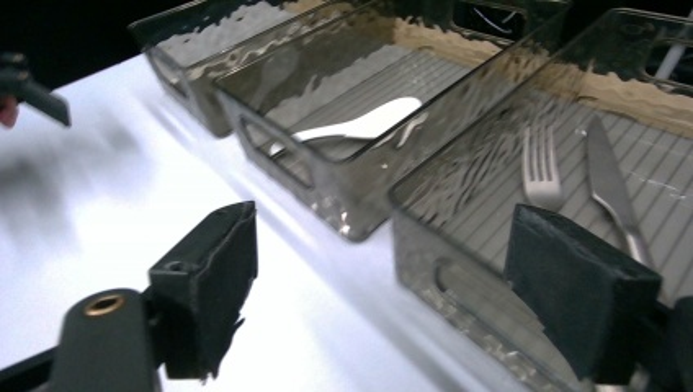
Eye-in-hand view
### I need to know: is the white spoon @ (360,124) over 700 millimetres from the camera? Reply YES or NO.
NO.

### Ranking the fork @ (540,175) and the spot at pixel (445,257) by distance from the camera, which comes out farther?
fork @ (540,175)

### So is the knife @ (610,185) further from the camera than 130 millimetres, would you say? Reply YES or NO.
YES.

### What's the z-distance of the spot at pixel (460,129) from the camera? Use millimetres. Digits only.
258

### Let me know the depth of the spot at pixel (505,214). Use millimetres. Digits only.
240

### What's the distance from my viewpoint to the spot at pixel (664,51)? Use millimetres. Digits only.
262

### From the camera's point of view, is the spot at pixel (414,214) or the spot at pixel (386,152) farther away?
spot at pixel (386,152)

